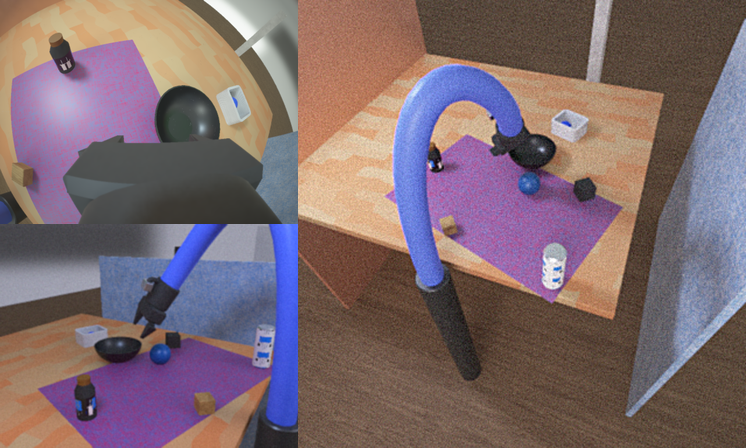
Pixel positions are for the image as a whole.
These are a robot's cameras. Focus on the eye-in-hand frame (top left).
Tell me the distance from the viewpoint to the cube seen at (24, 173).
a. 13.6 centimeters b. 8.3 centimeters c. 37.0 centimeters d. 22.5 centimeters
a
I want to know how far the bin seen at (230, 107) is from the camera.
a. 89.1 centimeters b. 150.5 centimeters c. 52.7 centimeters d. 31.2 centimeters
d
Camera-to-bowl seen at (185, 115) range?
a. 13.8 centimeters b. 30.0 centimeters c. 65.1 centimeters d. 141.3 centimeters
b
